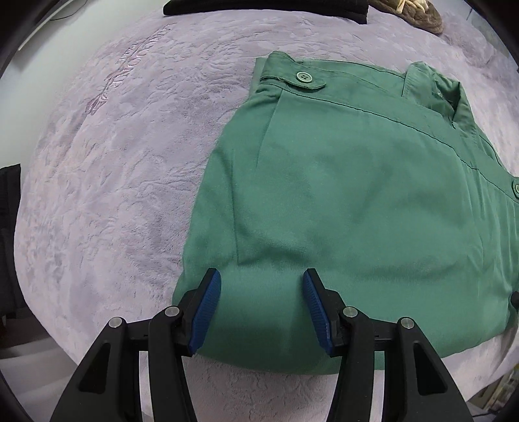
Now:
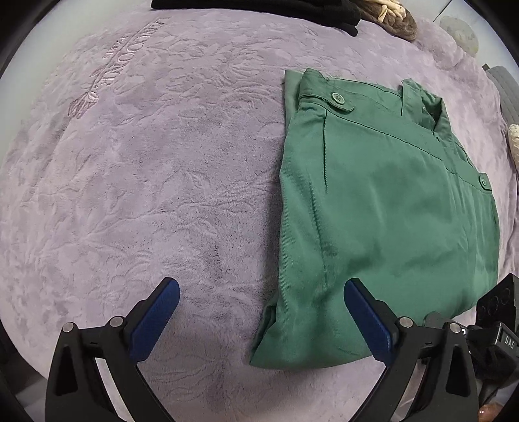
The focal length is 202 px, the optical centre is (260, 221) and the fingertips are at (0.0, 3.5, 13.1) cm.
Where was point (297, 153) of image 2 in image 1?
[232, 133]
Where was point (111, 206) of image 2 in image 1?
[101, 183]
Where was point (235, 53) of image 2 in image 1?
[218, 49]
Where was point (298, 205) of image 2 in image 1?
[216, 183]
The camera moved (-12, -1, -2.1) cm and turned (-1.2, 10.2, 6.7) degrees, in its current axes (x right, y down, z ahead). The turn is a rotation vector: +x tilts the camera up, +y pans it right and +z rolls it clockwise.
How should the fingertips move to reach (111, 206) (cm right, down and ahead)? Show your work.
Same point in image 1: (101, 183)
Lens distortion: too large to triangulate
Depth by eye ≈ 13.4 cm
Right of the camera ≈ -12.3 cm
Down from the camera ≈ -1.2 cm
Offset = (right, down, depth) - fingertips = (-12.3, -1.2, 13.4) - (0.0, 3.5, 13.1) = (-12.3, -4.7, 0.3) cm
Between the fingers? no
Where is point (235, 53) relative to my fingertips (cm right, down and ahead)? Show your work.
Same point in image 1: (218, 49)
Lens distortion: too large to triangulate
Depth by eye ≈ 18.8 cm
Right of the camera ≈ -3.1 cm
Down from the camera ≈ -21.4 cm
Offset = (right, down, depth) - fingertips = (-3.1, -21.4, 18.8) - (0.0, 3.5, 13.1) = (-3.1, -24.9, 5.7) cm
Between the fingers? no
